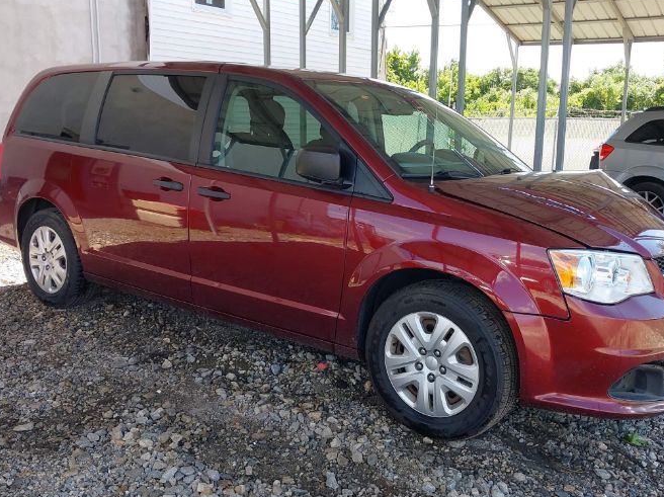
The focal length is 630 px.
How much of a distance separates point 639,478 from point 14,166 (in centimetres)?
466

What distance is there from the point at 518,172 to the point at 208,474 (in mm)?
2488

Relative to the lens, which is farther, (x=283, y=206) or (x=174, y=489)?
(x=283, y=206)

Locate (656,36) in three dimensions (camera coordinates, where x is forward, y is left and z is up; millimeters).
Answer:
(13737, -7190, 4688)

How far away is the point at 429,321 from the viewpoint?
3037mm

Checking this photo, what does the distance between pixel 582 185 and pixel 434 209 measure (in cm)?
113

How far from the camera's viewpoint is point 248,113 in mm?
3718

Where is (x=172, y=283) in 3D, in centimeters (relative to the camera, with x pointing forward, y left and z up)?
(403, 100, -22)

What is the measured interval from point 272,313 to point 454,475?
1.34 metres

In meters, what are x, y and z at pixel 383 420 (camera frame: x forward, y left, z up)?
(3.35, -0.27, -0.91)

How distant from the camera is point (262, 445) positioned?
122 inches

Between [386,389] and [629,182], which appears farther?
[629,182]

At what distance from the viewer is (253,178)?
359 cm

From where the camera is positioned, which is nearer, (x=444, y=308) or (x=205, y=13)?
(x=444, y=308)

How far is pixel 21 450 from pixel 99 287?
2207 mm

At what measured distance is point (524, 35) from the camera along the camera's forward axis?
14.7 meters

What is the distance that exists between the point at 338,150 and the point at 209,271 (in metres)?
1.14

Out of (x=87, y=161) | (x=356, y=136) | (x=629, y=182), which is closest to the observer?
(x=356, y=136)

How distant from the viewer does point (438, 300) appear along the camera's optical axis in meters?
2.97

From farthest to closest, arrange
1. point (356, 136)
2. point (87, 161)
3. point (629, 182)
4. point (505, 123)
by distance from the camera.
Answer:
point (505, 123) > point (629, 182) > point (87, 161) > point (356, 136)

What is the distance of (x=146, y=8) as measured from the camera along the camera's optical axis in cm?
988

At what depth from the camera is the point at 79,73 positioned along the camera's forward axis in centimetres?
472

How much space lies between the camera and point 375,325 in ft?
10.5
